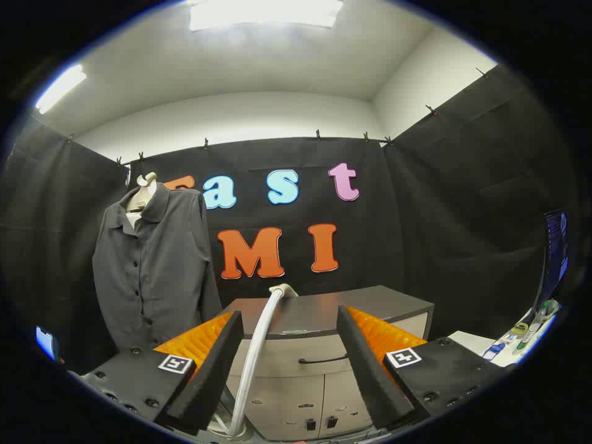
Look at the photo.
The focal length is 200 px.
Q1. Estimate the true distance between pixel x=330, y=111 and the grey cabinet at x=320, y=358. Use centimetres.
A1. 247.2cm.

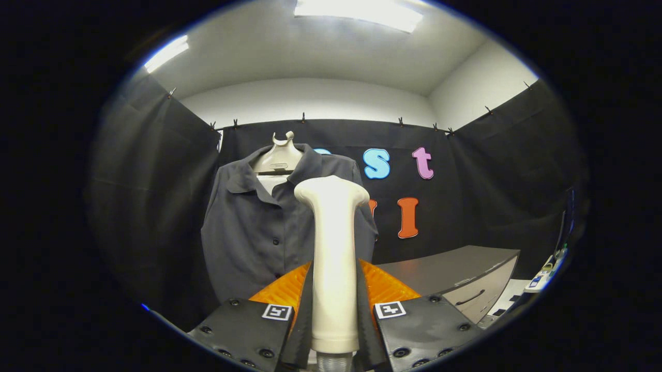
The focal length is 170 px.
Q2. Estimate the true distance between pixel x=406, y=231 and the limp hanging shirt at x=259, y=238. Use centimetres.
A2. 100.3cm.

